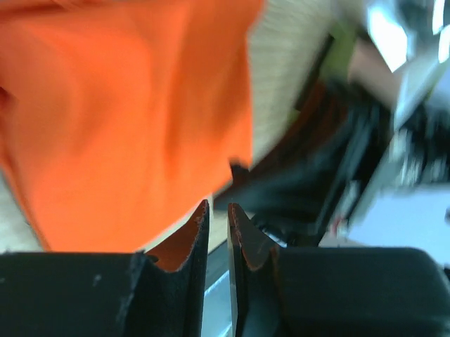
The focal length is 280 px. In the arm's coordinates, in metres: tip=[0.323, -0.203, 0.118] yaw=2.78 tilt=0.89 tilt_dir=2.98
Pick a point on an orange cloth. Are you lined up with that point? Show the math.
Orange cloth: at (125, 102)
Going straight down, the gripper lands at: (125, 145)
Offset right in the picture ~ 0.010 m
Offset up in the picture ~ 0.027 m
Picture right, in the arm's axes = (cos(yaw), sin(yaw)) = (cos(2.78), sin(2.78)) = (-0.935, 0.354)
Picture up, in the arm's axes = (-sin(yaw), cos(yaw)) = (-0.354, -0.935)
Move = offset right * picture right + offset up * picture up = 0.010 * (-0.935, 0.354) + 0.027 * (-0.354, -0.935) = (-0.019, -0.022) m
Goal = tip + move = (0.323, -0.203) + (-0.019, -0.022) = (0.304, -0.225) m
Length of the move = sqrt((-0.019)**2 + (-0.022)**2) = 0.029 m
Lined up (within 0.02 m)? 0.029 >= 0.02, so no
